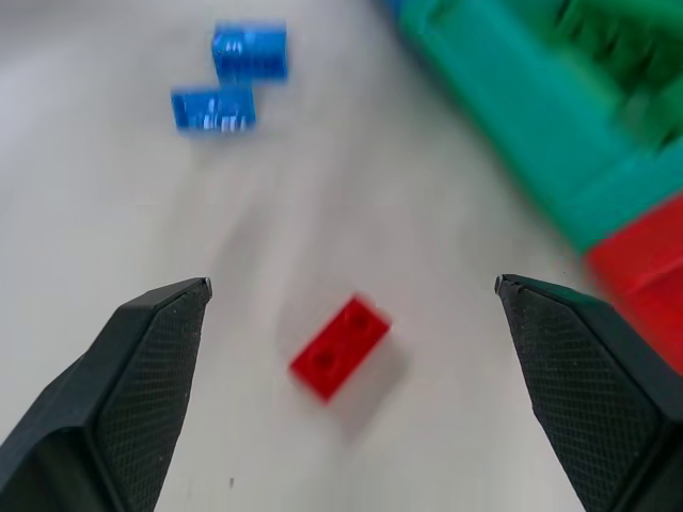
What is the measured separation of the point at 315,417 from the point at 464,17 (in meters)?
0.15

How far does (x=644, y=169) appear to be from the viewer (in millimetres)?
112

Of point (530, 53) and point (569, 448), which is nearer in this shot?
point (569, 448)

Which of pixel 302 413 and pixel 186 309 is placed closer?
pixel 186 309

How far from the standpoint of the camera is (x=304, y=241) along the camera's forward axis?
158 millimetres

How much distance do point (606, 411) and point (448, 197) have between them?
11.2cm

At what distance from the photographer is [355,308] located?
5.55 inches

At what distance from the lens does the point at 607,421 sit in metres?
0.06

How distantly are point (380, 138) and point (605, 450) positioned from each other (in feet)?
0.47

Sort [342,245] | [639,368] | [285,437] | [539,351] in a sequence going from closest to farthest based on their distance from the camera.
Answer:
[639,368] → [539,351] → [285,437] → [342,245]

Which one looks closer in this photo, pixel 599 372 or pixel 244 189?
pixel 599 372

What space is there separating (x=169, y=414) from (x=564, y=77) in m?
0.14

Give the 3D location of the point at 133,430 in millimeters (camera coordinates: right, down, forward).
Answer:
(-31, 27, 64)

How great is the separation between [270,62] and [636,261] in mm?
156

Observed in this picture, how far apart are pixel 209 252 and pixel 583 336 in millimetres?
124

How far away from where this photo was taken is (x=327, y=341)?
13.7 centimetres

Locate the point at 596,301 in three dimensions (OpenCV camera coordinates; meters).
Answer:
(0.048, 0.008, 0.076)

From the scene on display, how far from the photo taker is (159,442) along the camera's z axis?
0.07 metres

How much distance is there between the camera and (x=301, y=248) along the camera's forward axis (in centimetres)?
15.7

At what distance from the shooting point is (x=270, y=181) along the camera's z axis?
171 millimetres

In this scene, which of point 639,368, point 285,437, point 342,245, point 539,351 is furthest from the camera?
point 342,245

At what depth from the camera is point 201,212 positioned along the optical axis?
164 millimetres

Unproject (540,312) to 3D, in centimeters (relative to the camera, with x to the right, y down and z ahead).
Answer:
(4.1, 1.1, 8.4)
